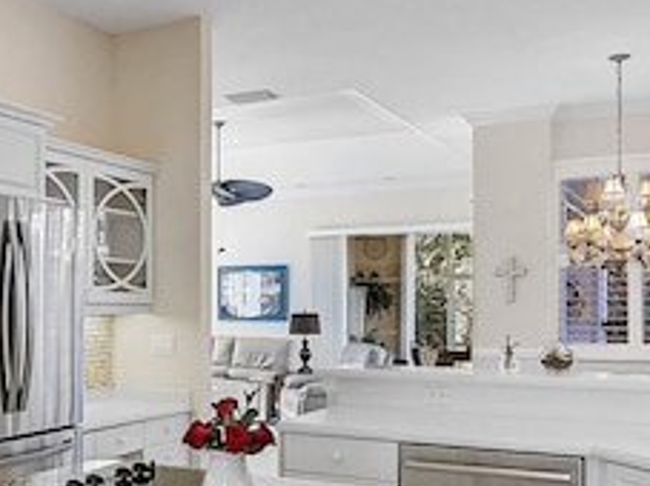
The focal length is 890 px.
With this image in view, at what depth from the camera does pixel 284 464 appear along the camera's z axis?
343 cm

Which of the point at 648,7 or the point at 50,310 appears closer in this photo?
the point at 50,310

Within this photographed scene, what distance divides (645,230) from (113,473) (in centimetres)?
491

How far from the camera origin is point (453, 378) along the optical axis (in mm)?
3779

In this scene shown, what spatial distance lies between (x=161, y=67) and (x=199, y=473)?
3067 mm

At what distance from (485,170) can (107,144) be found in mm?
3523

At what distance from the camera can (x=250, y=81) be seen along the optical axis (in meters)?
5.97

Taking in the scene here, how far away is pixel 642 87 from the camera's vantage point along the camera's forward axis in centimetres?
662

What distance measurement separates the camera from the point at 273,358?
10852 mm

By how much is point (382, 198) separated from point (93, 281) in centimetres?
705

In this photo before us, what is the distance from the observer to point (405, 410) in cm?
381

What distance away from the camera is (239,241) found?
11.7 m

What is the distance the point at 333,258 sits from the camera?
1124 centimetres

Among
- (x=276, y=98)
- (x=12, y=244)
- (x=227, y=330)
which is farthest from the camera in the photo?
(x=227, y=330)

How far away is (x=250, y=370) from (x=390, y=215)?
2.50 metres

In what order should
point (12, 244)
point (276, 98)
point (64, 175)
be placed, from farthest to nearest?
point (276, 98), point (64, 175), point (12, 244)

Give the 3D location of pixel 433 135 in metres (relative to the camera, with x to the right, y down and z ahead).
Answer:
(0.90, -0.91, 8.09)

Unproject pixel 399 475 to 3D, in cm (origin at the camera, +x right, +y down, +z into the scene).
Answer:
(26, 85, 322)

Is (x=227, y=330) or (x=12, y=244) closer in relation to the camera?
(x=12, y=244)

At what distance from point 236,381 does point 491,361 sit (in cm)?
453

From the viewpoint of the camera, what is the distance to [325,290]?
441 inches

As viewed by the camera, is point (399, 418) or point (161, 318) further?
point (161, 318)

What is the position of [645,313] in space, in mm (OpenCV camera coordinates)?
(2344, 556, 7020)
